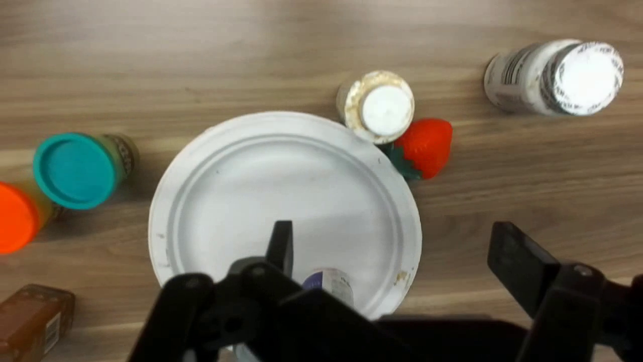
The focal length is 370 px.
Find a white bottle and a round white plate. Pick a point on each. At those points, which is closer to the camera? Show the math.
White bottle: pixel (556, 78), depth ≈ 20.7 cm
Round white plate: pixel (275, 166), depth ≈ 29.7 cm
Depths: 20.7 < 29.7
Closer: white bottle
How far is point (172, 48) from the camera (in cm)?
27.3
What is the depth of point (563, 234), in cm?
32.6
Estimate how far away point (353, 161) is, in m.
0.281
